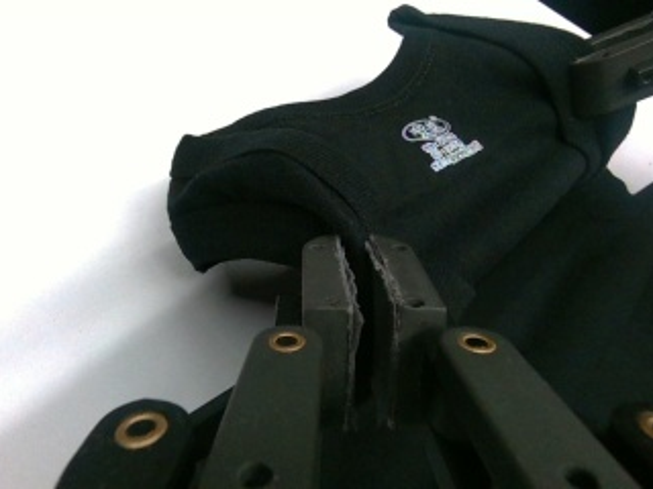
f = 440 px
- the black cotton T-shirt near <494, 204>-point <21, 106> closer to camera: The black cotton T-shirt near <494, 204>.
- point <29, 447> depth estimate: 13 cm.
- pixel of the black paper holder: No black paper holder in this image.
